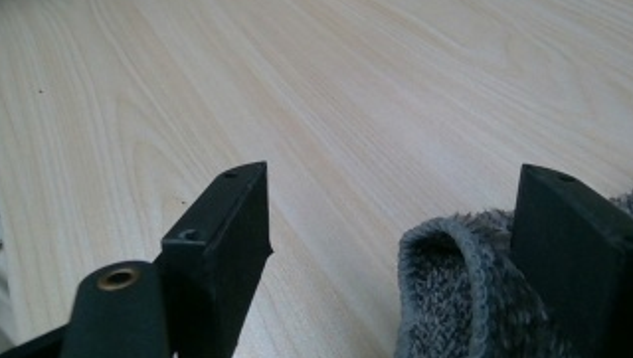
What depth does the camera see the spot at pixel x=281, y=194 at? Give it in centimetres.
roughly 18.0 cm
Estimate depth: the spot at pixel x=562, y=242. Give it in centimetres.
roughly 7.6 cm
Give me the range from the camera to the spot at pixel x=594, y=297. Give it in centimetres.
roughly 6.8 cm
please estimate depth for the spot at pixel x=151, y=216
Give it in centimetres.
roughly 18.8 cm
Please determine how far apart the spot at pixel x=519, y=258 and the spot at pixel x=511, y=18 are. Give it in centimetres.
roughly 17.0 cm
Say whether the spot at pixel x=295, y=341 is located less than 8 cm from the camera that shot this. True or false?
false
